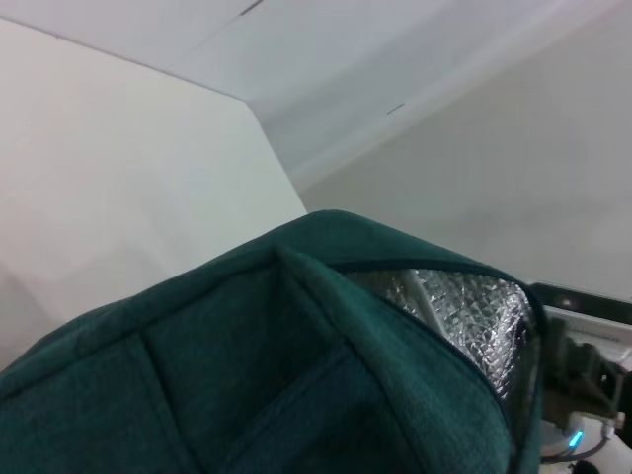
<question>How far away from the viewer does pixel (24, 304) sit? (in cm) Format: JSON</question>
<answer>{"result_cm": 32.5}</answer>
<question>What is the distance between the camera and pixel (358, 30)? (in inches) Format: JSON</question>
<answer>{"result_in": 29.5}</answer>
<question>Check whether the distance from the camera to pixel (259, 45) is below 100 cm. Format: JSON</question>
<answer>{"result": true}</answer>
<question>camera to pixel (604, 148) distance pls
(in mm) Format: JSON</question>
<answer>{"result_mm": 1331}</answer>
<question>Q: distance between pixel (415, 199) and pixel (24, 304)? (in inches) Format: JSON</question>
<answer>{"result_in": 47.4}</answer>
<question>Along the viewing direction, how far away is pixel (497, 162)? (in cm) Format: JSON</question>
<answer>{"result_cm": 138.7}</answer>
